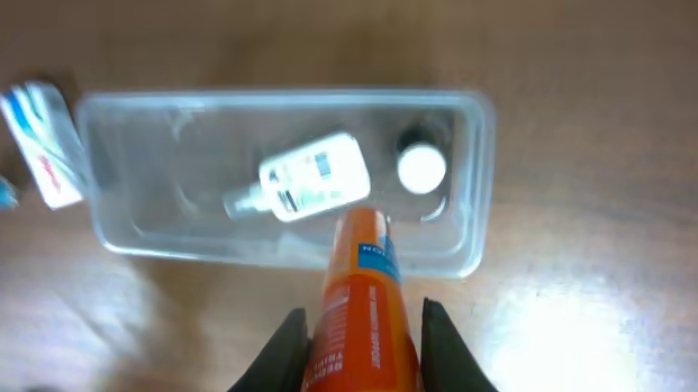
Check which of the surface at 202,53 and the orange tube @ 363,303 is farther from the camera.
surface at 202,53

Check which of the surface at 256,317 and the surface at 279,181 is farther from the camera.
surface at 256,317

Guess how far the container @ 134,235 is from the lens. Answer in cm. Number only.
32.0

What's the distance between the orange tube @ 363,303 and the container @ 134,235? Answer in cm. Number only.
30.5

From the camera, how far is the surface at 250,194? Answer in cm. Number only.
35.8

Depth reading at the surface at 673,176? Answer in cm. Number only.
32.0

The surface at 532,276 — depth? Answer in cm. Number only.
35.8

